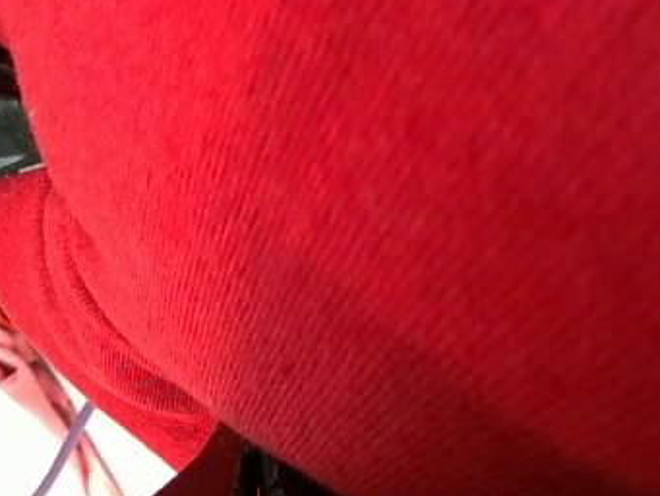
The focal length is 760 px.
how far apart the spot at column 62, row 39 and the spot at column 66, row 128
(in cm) 1.1cm
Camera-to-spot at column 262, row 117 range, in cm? 7.1cm
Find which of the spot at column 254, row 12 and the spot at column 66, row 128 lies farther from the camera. the spot at column 66, row 128
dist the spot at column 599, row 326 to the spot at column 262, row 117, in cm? 3.5cm
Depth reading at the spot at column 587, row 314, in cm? 6.3cm
